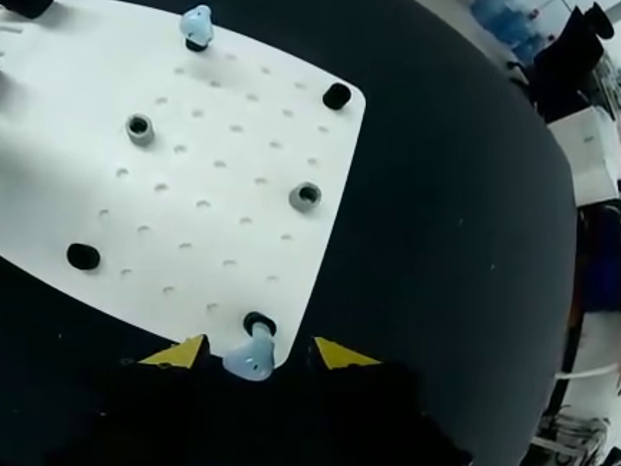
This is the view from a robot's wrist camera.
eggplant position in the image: Not in this picture.
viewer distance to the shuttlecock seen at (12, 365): Not visible.
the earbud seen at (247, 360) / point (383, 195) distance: 12 cm.
